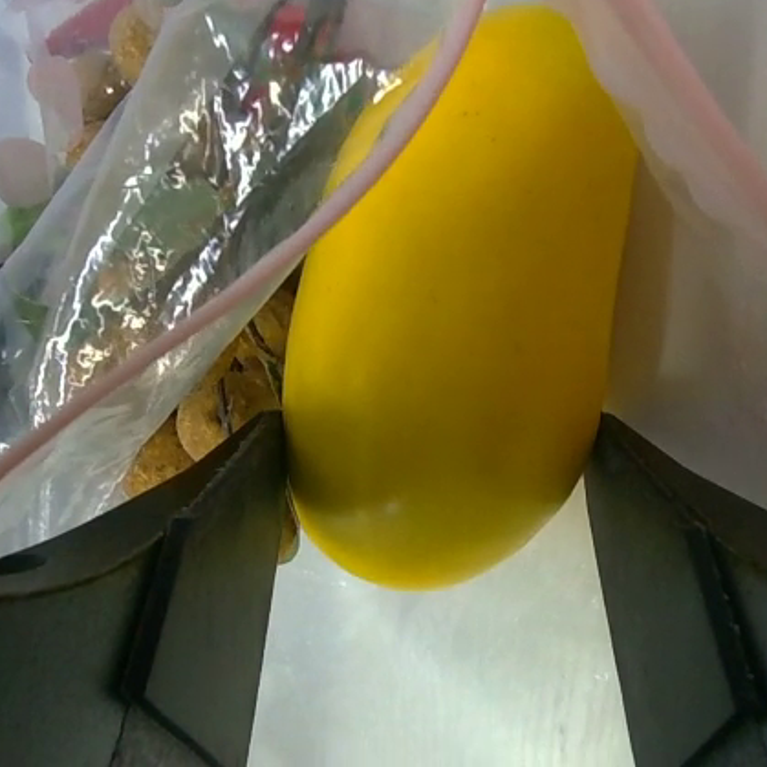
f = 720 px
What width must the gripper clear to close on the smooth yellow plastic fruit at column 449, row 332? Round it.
0.06 meters or so.
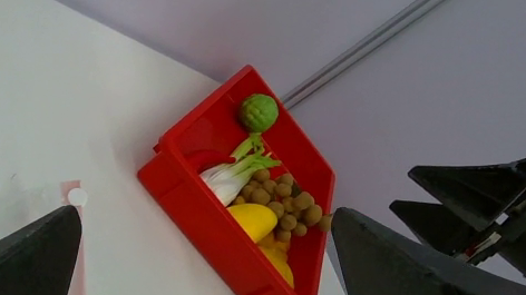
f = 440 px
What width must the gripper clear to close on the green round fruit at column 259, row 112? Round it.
0.07 meters or so.
